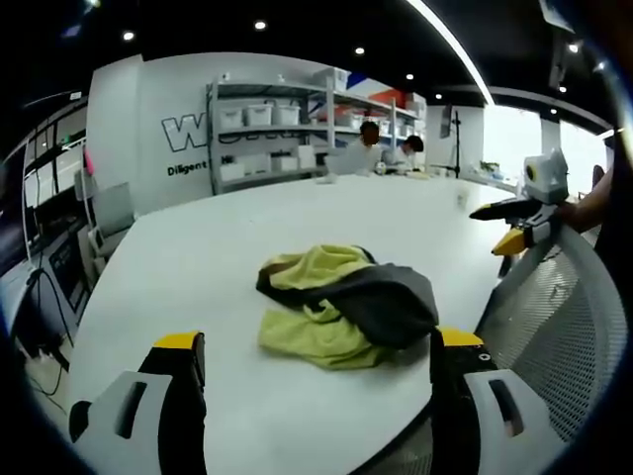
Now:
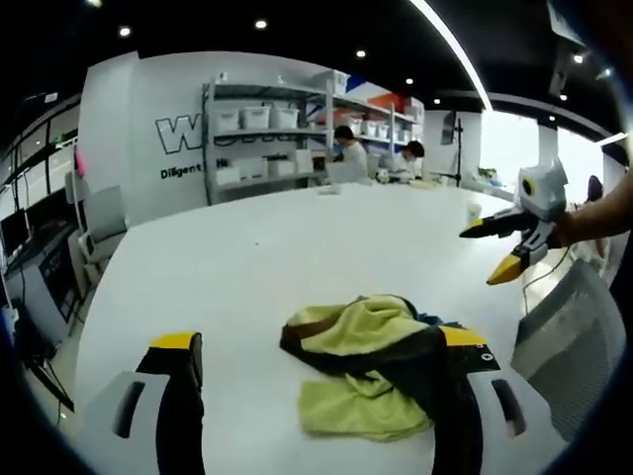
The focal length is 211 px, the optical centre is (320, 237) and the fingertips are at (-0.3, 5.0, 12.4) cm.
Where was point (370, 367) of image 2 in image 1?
[322, 297]
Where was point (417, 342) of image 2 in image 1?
[364, 276]
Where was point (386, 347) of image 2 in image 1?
[337, 281]
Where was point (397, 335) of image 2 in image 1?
[347, 271]
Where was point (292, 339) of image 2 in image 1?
[265, 281]
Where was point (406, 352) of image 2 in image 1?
[353, 283]
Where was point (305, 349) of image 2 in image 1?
[273, 286]
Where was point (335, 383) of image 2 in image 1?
[294, 313]
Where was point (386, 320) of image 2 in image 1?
[343, 262]
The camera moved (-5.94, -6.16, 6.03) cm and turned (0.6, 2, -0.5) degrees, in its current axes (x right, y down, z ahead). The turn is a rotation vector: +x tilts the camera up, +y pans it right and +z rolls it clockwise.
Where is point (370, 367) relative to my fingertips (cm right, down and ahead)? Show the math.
Match in image 1: (322, 297)
Lens distortion: too large to triangulate
Depth by eye ~ 18.4 cm
Right of the camera ~ 5.2 cm
Down from the camera ~ 13.6 cm
Offset = (right, down, depth) - fingertips = (5.2, 13.6, 18.4) - (-0.3, 5.0, 12.4) = (5.5, 8.6, 6.0) cm
Would the fingertips close on that exact spot? no
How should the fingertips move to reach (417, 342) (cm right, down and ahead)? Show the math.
Match in image 1: (364, 276)
Lens distortion: too large to triangulate
Depth by eye ~ 17.9 cm
Right of the camera ~ 10.0 cm
Down from the camera ~ 10.8 cm
Offset = (right, down, depth) - fingertips = (10.0, 10.8, 17.9) - (-0.3, 5.0, 12.4) = (10.3, 5.8, 5.5) cm
Would the fingertips close on that exact spot? no
